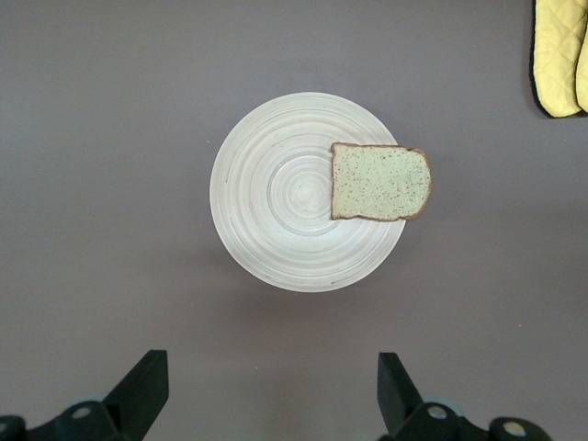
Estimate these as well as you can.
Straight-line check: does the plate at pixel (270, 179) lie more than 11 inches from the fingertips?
Yes.
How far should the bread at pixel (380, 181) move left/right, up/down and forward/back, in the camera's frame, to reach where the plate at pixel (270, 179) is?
Left: 6.4 inches / up: 0.3 inches / forward: 1.6 inches.
